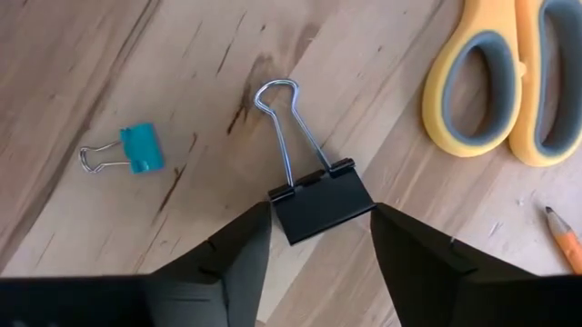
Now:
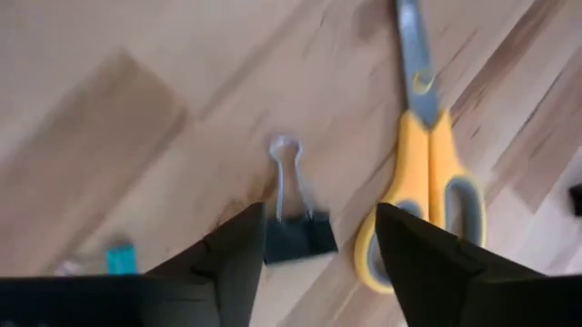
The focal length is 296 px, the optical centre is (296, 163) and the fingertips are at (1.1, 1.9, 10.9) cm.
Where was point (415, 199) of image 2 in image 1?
[496, 31]
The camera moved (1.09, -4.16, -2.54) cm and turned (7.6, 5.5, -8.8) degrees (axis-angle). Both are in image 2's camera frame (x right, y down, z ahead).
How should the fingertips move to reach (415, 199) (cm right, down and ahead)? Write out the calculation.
In image 1: (496, 31)
Lens distortion: small
Corrected for the turn = (496, 31) rotated by (-7.6, -5.5, 8.8) degrees = (463, 108)
Disparity in y = 108 − 199 = -91 px
Pixels from centre = 108 − 163 = -55 px
Depth = (focal length × move down − pixels from centre × move ahead) / disparity = (296 × (-4.16) − (-55) × (-2.54)) / (-91) = (-1231.36 − 139.7) / (-91) = -1371.06 / (-91) = 15.1 cm
Right of the camera = (x − centre x) × depth / focal length = (415 − 296) × 15.1 / 296 = 6.1 cm
Down from the camera = (y − centre y) × depth / focal length = (199 − 163) × 15.1 / 296 = 1.8 cm
Offset = (right, down, depth) − fingertips = (6.1, 1.8, 15.1) − (1.1, 1.9, 10.9) = (5.0, -0.1, 4.2) cm
Would the fingertips close on that exact spot? no
